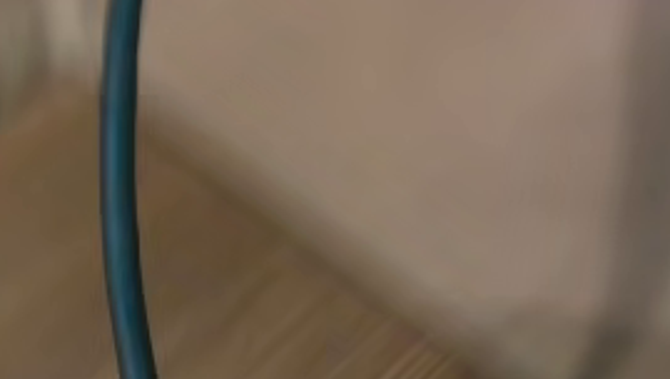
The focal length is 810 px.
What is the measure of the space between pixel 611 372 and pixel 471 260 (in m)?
0.047

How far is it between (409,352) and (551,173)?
90 mm

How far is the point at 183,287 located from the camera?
28.0cm

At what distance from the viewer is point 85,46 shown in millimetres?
329

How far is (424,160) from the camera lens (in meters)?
0.236

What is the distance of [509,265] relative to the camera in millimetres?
239

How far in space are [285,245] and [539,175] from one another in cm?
10.9

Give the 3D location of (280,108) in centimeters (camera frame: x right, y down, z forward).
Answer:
(-1.8, -2.6, 26.5)

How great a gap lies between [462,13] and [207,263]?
5.23 inches

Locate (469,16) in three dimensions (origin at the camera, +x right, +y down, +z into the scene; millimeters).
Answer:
(29, -39, 197)

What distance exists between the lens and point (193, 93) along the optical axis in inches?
11.63

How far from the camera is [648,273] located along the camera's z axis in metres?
0.208

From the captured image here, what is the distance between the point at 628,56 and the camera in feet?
0.586

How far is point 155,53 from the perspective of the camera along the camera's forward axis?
0.974 ft

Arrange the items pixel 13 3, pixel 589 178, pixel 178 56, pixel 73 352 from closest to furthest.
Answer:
pixel 589 178, pixel 73 352, pixel 178 56, pixel 13 3

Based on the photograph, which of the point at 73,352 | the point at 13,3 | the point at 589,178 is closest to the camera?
the point at 589,178

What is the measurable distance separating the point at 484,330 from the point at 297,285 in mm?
63

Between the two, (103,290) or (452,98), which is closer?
(452,98)

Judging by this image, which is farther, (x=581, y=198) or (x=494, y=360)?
(x=494, y=360)

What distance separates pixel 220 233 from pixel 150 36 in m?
0.076

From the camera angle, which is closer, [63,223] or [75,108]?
[63,223]

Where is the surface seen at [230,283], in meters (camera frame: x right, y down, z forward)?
(-0.037, 0.033, 0.283)

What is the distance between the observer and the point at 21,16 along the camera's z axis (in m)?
0.318
